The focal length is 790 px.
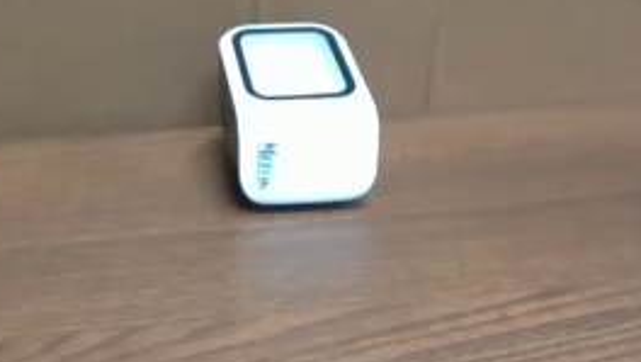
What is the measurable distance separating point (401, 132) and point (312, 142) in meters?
0.158

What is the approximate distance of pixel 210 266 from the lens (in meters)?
0.449

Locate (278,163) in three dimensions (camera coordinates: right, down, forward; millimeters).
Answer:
(-28, -10, 499)

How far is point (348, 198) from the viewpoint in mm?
522

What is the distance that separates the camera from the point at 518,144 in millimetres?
638

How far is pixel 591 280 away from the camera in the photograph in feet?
1.549

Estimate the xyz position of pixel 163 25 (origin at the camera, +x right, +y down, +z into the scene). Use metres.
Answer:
(-0.119, -0.117, 0.594)

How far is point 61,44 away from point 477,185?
1.034 ft

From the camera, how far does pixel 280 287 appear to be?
43.5 centimetres

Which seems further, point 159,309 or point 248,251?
point 248,251

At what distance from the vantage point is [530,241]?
0.504m

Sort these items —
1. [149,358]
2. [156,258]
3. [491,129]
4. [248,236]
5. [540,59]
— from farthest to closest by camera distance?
[540,59]
[491,129]
[248,236]
[156,258]
[149,358]

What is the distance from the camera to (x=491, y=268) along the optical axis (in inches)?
18.64

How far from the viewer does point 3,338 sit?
371 millimetres

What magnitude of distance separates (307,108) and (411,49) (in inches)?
7.40

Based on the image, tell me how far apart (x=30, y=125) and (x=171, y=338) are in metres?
0.286

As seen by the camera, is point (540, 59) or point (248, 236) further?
point (540, 59)

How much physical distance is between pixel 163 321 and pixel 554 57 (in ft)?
1.456

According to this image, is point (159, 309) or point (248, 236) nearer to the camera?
point (159, 309)

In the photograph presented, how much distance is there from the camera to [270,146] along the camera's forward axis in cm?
49.4

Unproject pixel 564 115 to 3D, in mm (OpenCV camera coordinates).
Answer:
(192, -52, 696)

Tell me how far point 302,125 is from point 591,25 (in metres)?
0.318

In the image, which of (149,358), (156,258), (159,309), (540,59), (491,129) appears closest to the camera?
(149,358)
